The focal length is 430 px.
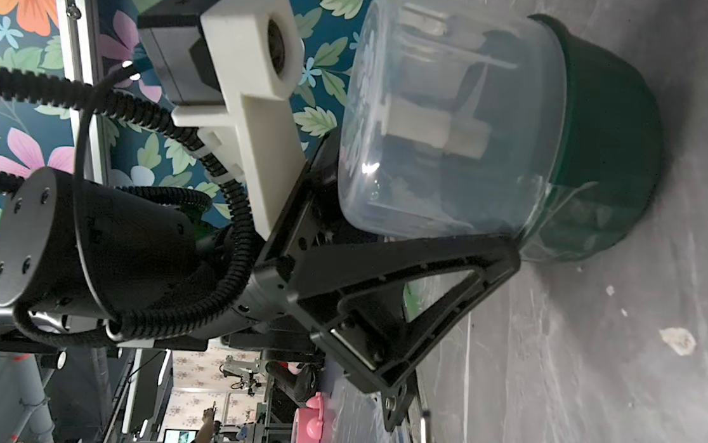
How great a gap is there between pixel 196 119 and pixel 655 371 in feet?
0.625

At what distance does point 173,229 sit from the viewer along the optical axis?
0.755 ft

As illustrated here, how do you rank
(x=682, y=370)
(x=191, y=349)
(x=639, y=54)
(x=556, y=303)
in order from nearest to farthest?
(x=682, y=370) → (x=639, y=54) → (x=556, y=303) → (x=191, y=349)

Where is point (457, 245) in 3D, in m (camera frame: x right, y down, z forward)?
(0.038, 0.008, 0.150)

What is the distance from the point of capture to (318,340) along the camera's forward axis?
0.550 ft

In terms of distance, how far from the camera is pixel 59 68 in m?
0.624

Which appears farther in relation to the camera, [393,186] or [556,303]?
[556,303]

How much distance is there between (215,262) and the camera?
0.229 m

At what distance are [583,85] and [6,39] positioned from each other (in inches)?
27.54

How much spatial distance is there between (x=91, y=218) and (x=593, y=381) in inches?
8.80

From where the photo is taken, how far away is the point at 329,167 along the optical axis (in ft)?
0.674

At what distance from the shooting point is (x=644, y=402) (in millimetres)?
140

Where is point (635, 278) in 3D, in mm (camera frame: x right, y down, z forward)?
(112, 21, 154)

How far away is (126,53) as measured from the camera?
1.992 ft

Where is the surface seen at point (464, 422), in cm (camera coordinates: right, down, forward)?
(7.6, 12.7, 27.2)

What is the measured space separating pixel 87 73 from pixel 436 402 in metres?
0.558

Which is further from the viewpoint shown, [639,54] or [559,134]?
[639,54]

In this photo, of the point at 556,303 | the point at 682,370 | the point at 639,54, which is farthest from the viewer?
the point at 556,303

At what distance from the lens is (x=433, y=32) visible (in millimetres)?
136

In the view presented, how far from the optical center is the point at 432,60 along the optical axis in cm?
13.4

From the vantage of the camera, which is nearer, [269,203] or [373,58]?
[373,58]

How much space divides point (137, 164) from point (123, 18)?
0.613ft

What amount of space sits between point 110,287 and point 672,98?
0.242 m
